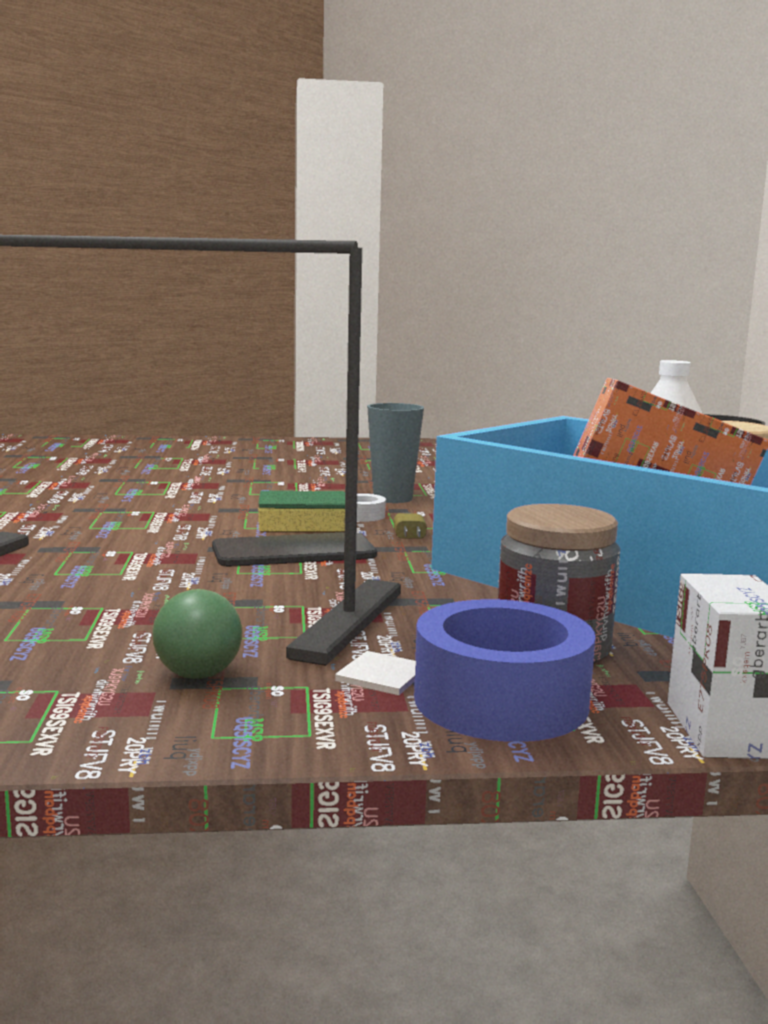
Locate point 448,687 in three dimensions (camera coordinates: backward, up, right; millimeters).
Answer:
(-562, -101, 37)

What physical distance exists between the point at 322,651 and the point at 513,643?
0.13m

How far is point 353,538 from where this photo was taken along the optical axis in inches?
27.94

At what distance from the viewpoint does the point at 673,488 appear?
2.307 feet

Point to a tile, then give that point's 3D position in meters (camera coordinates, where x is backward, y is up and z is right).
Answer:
(379, 673), at (-0.632, -0.104, -0.003)

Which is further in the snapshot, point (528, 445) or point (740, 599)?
point (528, 445)

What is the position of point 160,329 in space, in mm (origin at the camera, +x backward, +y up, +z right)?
(-3881, 724, -886)

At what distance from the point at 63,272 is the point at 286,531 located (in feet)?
9.45

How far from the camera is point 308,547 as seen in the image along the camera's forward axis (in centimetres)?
90.2

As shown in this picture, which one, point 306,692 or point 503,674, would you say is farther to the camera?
point 306,692

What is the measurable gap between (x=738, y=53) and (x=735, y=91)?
0.12 m

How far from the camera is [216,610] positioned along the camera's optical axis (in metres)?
0.61

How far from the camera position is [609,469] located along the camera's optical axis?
2.415ft

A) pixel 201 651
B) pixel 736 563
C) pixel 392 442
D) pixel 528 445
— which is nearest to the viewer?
pixel 201 651

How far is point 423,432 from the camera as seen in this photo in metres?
4.28

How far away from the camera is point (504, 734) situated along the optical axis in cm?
55.4

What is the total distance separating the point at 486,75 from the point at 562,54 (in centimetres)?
33.4

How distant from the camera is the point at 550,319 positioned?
12.434 feet
